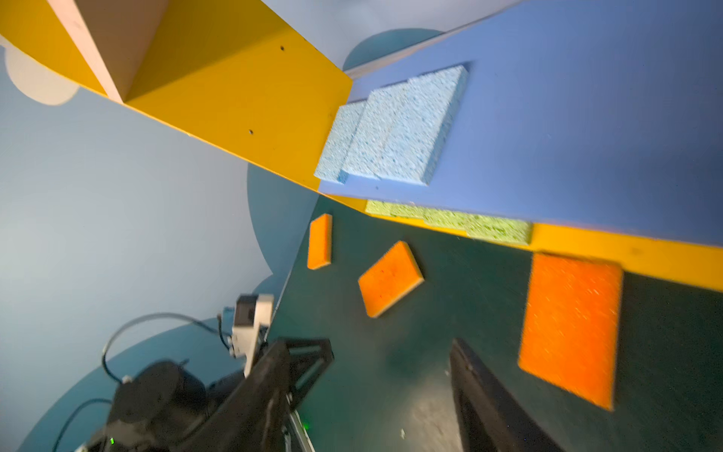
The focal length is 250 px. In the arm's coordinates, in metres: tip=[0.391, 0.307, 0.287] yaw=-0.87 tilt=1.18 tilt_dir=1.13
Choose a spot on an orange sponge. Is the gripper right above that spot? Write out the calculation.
Orange sponge: pixel (568, 349)
Going straight down, the gripper lands at: (546, 358)
Offset right in the picture ≈ 0.021 m
Offset up in the picture ≈ 0.007 m
Picture right, in the arm's axes = (cos(yaw), sin(yaw)) = (cos(-0.87), sin(-0.87)) = (0.645, -0.764)
Picture up, in the arm's axes = (-sin(yaw), cos(yaw)) = (0.764, 0.645)
Move = offset right × picture right + offset up × picture up = 0.021 × (0.645, -0.764) + 0.007 × (0.764, 0.645) = (0.019, -0.012) m
New position = tip + move = (0.391, 0.307) + (0.019, -0.012) = (0.410, 0.295) m
Distance to move = √(0.019² + (-0.012)²) = 0.022 m
Lined up (within 0.02 m)? 0.022 ≥ 0.02, so no
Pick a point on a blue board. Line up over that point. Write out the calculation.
Blue board: pixel (586, 137)
Going straight down, the gripper lands at: (546, 358)
Offset right in the picture ≈ 0.095 m
Offset up in the picture ≈ 0.122 m
Picture right, in the arm's axes = (cos(yaw), sin(yaw)) = (cos(-0.87), sin(-0.87)) = (0.645, -0.764)
Picture up, in the arm's axes = (-sin(yaw), cos(yaw)) = (0.764, 0.645)
Move = offset right × picture right + offset up × picture up = 0.095 × (0.645, -0.764) + 0.122 × (0.764, 0.645) = (0.154, 0.006) m
New position = tip + move = (0.391, 0.307) + (0.154, 0.006) = (0.545, 0.313) m
Distance to move = √(0.154² + 0.006²) = 0.154 m
Lined up before the move (within 0.02 m)? 0.154 ≥ 0.02, so no
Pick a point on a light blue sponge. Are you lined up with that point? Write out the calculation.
Light blue sponge: pixel (347, 118)
Going straight down, the gripper lands at: (546, 358)
Offset right in the picture ≈ -0.140 m
Offset up in the picture ≈ 0.315 m
Picture right, in the arm's axes = (cos(yaw), sin(yaw)) = (cos(-0.87), sin(-0.87)) = (0.645, -0.764)
Picture up, in the arm's axes = (-sin(yaw), cos(yaw)) = (0.764, 0.645)
Move = offset right × picture right + offset up × picture up = -0.140 × (0.645, -0.764) + 0.315 × (0.764, 0.645) = (0.150, 0.310) m
New position = tip + move = (0.391, 0.307) + (0.150, 0.310) = (0.541, 0.617) m
Distance to move = √(0.150² + 0.310²) = 0.344 m
Lined up (within 0.02 m)? 0.344 ≥ 0.02, so no
